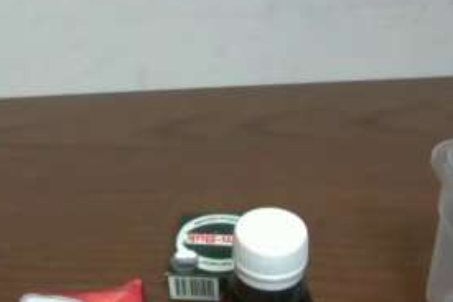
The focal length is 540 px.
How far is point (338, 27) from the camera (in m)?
0.577
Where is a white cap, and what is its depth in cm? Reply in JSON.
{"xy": [269, 230], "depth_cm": 21.4}
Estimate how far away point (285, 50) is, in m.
0.592
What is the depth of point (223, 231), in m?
0.348
